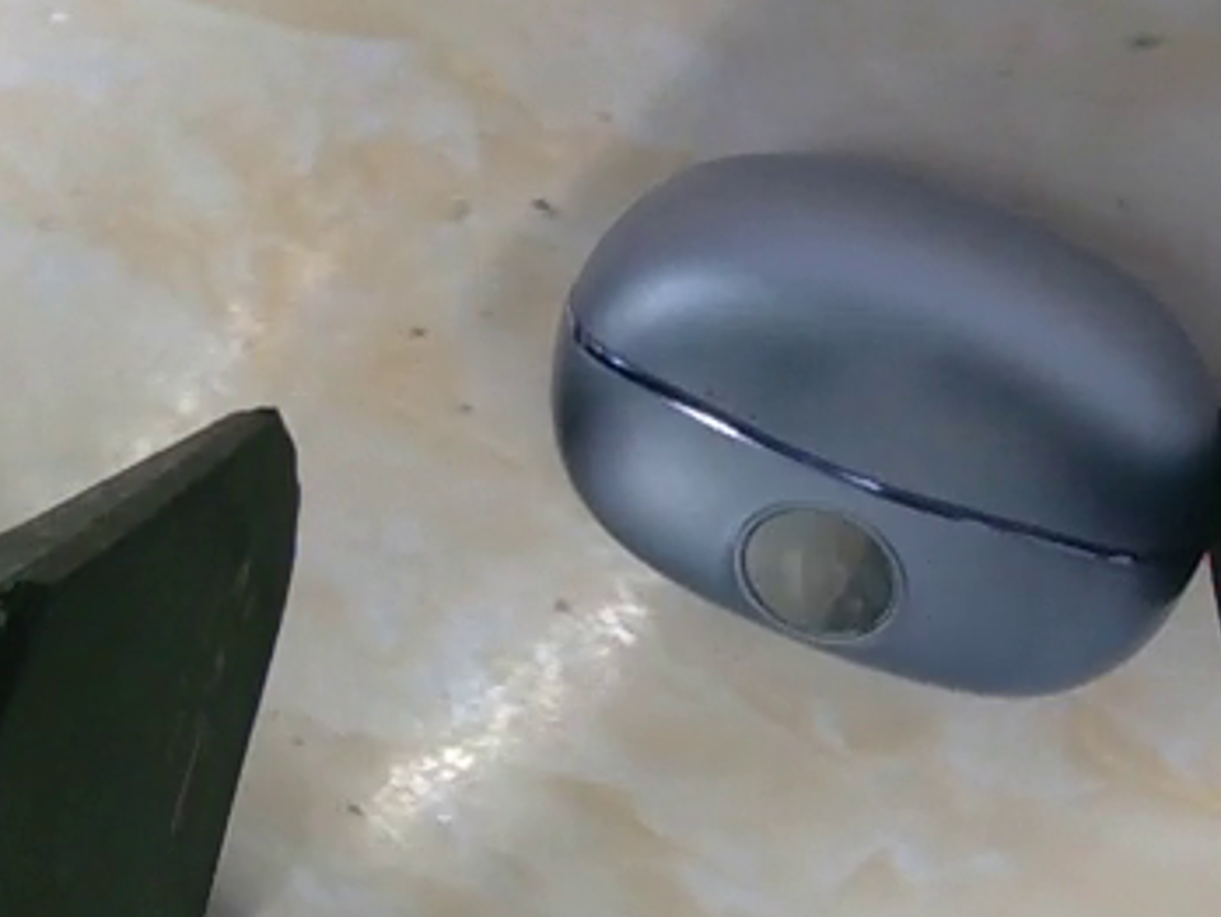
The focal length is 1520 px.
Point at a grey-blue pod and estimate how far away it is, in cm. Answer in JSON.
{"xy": [886, 425], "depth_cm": 13.2}
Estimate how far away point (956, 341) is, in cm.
13.0
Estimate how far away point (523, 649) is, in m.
0.192
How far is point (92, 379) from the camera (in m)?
0.195
